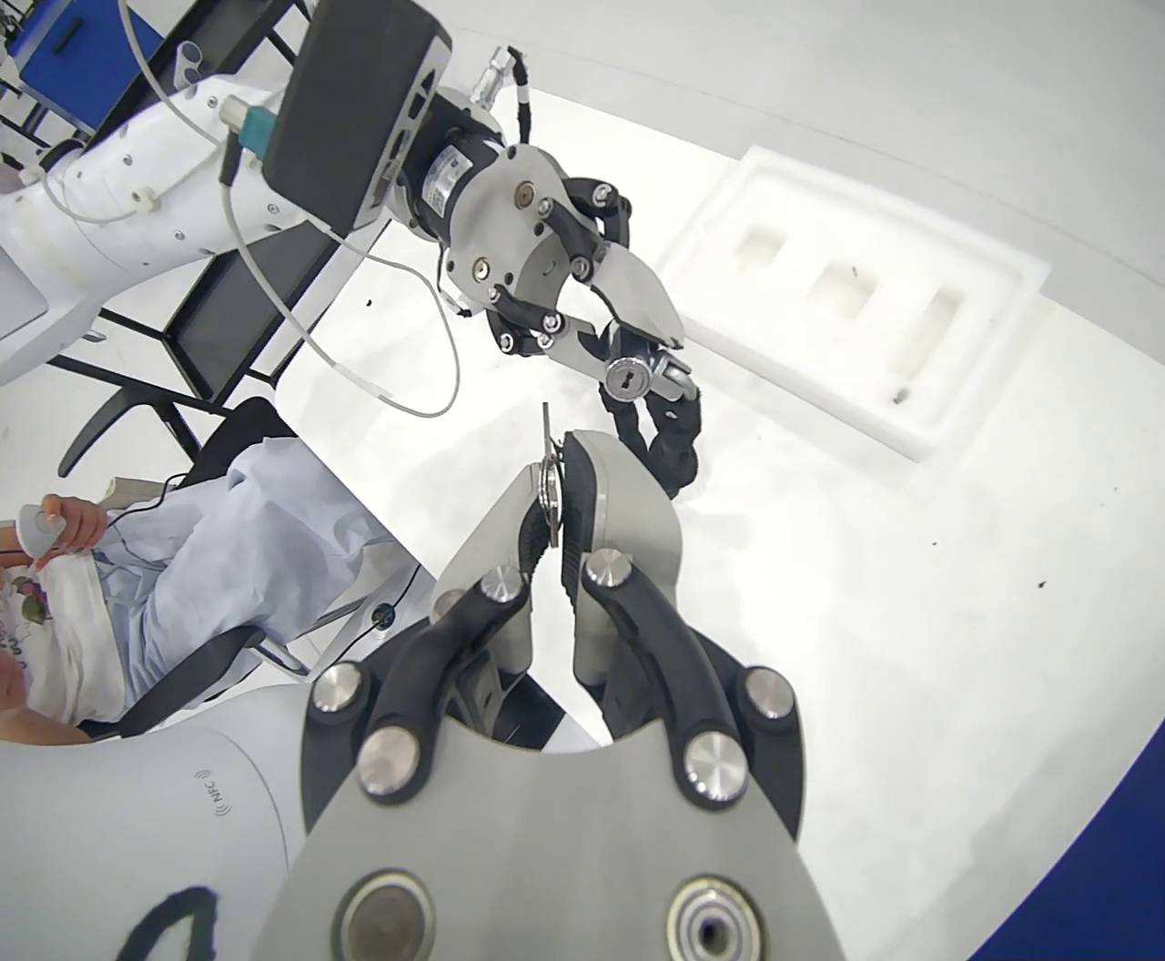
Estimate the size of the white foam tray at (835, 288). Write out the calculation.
Real size ≈ 32.0 cm
Edges: (691, 219), (995, 369)
Apparent size = √((995 - 691)² + (369 - 219)²) = 339 px
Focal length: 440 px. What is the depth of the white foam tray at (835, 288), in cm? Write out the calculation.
Depth = focal length × real size / apparent size = 440 × 32.0 / 339 = 41.5 cm
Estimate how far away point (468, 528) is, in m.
0.51
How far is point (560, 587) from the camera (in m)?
0.46
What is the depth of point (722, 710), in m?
0.06
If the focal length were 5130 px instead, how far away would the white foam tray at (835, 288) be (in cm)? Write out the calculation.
Depth = focal length × real size / apparent size = 5130 × 32.0 / 339 = 484.2 cm
